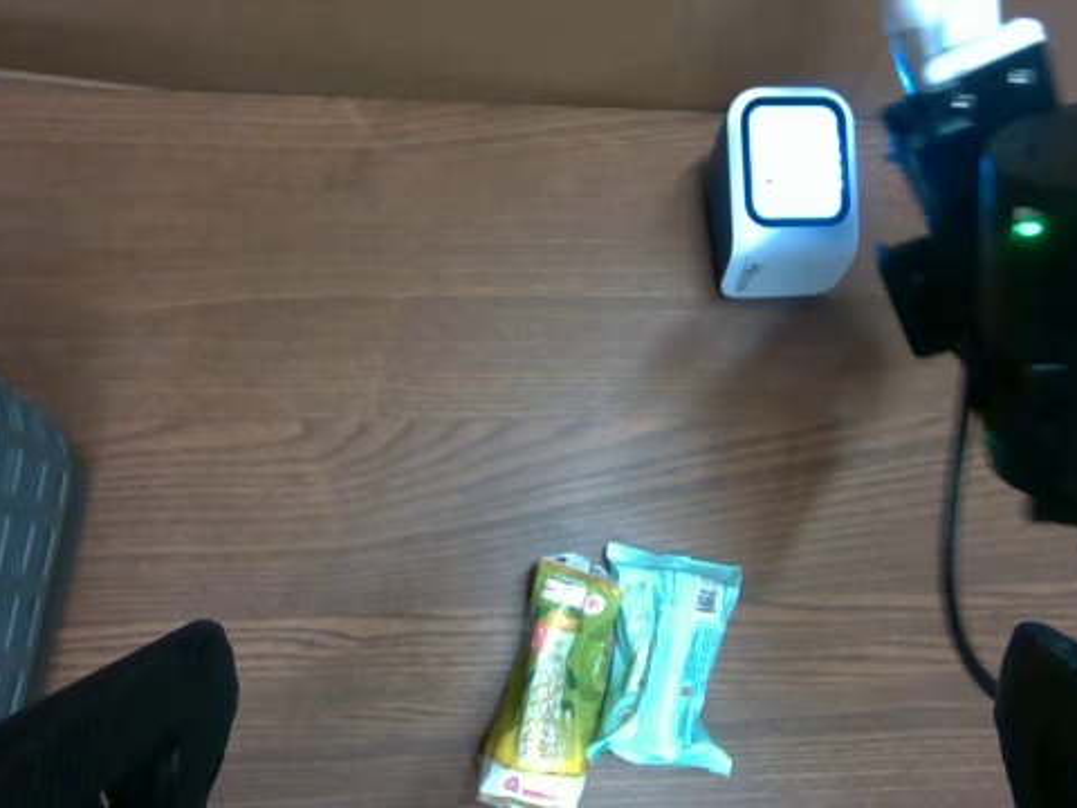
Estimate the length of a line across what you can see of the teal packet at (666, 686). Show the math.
True size ≈ 11.9 cm
Opposite edges: (659, 765), (678, 557)
Apparent size = sqrt((678 - 659)^2 + (765 - 557)^2) = 209 px
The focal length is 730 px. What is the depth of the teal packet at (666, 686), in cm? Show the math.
Distance from the camera = focal length * true size / apparent size = 730 * 11.9 / 209 = 41.6 cm
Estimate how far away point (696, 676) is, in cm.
43.0
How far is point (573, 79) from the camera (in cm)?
55.3
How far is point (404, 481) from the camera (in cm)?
46.6
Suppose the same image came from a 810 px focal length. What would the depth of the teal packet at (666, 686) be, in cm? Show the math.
Distance from the camera = focal length * true size / apparent size = 810 * 11.9 / 209 = 46.1 cm
